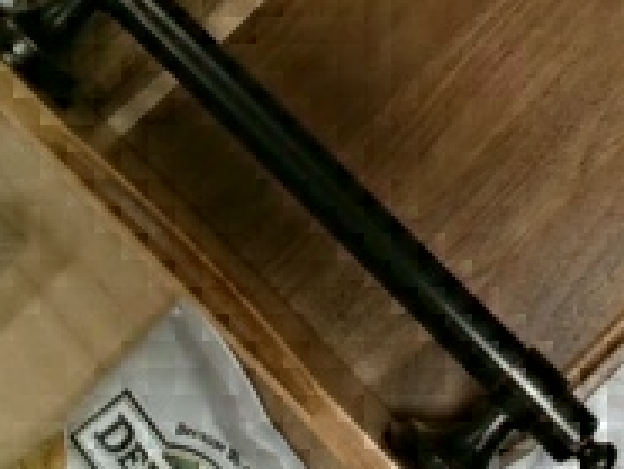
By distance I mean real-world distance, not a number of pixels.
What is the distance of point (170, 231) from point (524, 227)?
15.2 centimetres

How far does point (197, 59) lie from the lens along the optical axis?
15.36 inches

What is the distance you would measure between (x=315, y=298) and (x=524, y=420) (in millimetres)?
118

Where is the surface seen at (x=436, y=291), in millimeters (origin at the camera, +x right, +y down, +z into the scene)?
(45, 21, 372)

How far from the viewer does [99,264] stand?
17.60 inches

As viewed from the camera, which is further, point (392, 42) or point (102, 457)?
point (392, 42)

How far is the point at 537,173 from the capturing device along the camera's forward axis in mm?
439

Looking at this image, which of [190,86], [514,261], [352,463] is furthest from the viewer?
[514,261]

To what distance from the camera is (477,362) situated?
36.8 cm

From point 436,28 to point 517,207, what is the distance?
8.7cm

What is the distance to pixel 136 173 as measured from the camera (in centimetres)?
41.0

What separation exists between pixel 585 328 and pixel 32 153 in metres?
0.244

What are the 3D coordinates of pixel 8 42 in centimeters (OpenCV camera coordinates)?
(-10.7, -6.9, 38.5)

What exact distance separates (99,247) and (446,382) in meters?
0.155

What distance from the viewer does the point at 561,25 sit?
442 millimetres

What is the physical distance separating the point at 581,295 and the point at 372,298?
89 millimetres

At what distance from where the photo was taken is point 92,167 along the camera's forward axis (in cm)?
37.4

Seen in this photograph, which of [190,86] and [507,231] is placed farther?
[507,231]

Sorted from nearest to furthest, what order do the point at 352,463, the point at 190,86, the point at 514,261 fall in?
1. the point at 352,463
2. the point at 190,86
3. the point at 514,261

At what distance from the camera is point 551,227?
1.433ft

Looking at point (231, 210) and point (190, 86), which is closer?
point (190, 86)

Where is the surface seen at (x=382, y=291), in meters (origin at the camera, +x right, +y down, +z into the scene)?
(0.030, 0.024, 0.444)

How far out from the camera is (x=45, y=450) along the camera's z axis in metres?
0.417
